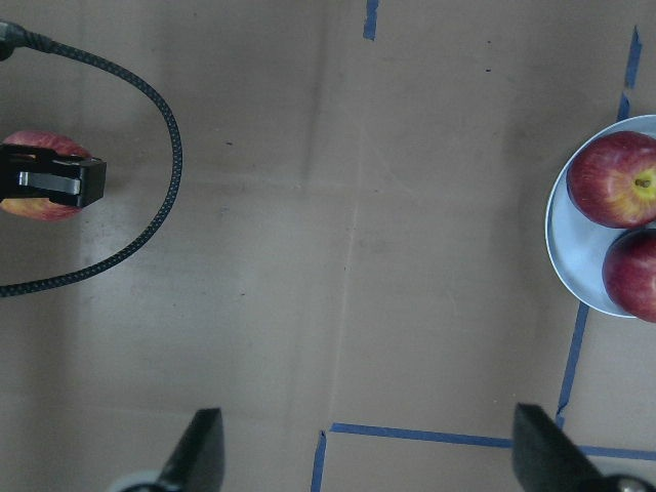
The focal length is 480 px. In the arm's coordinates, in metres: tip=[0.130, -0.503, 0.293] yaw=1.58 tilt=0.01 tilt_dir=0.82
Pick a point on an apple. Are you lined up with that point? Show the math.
Apple: at (611, 174)
Spot straight below the gripper: (342, 271)
Gap right in the picture ≈ 0.211 m
Gap up in the picture ≈ 0.084 m
Picture right, in the arm's axes = (cos(yaw), sin(yaw)) = (cos(1.58), sin(1.58)) = (-0.009, 1.000)
Picture up, in the arm's axes = (-sin(yaw), cos(yaw)) = (-1.000, -0.009)
Move = gap right × picture right + gap up × picture up = 0.211 × (-0.009, 1.000) + 0.084 × (-1.000, -0.009) = (-0.086, 0.210) m
Goal = tip + move = (0.130, -0.503) + (-0.086, 0.210) = (0.044, -0.293) m
Distance to move = √((-0.086)² + 0.210²) = 0.227 m
Lined up (within 0.02 m)? 0.227 ≥ 0.02, so no
